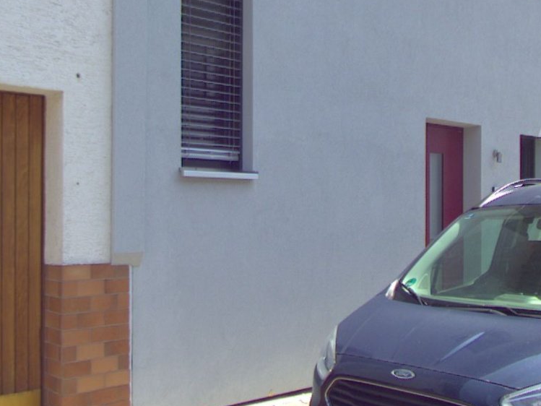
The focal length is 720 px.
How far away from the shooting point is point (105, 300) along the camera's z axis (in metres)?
4.66

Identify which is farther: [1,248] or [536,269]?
[536,269]

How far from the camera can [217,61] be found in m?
6.05

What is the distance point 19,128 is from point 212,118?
1.69 metres

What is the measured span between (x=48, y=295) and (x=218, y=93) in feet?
6.82

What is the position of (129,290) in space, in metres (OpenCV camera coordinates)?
(-0.95, 0.56, 4.78)

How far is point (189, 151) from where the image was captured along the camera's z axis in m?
5.30

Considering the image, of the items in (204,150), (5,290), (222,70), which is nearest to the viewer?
(5,290)

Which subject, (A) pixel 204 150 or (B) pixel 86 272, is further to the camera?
(A) pixel 204 150

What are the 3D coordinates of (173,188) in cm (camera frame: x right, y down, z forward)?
(-69, -10, 508)

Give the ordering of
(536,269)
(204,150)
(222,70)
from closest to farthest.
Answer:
(536,269), (204,150), (222,70)

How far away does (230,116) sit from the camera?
5599 mm

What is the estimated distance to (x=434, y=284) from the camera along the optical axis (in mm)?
4344

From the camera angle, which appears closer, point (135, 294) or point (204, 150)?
point (135, 294)

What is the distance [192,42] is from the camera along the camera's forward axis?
5.27 meters

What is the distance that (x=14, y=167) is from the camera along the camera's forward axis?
4.56 meters

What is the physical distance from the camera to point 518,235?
16.1 ft

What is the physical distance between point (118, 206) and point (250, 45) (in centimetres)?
173

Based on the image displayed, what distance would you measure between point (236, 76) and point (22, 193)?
6.35ft

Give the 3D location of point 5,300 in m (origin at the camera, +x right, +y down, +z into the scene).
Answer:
(-1.69, 0.59, 4.49)

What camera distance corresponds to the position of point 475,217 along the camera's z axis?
464cm

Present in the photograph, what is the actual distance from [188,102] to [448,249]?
2.11 metres

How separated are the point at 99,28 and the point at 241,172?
1.46m
